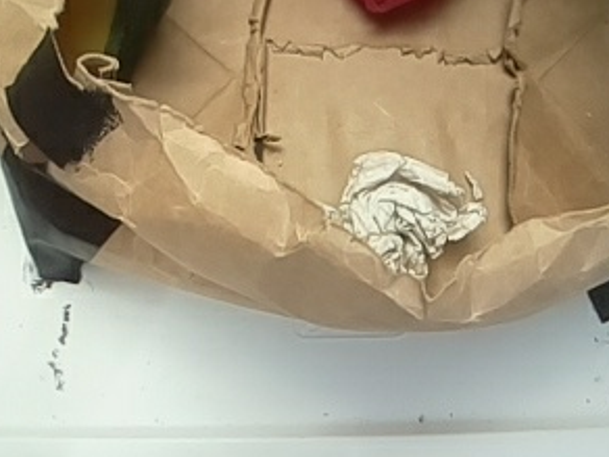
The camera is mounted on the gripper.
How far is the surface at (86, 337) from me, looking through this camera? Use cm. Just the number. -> 27.7
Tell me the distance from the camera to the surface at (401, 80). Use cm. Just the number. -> 30.1
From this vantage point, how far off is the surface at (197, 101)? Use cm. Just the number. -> 29.5
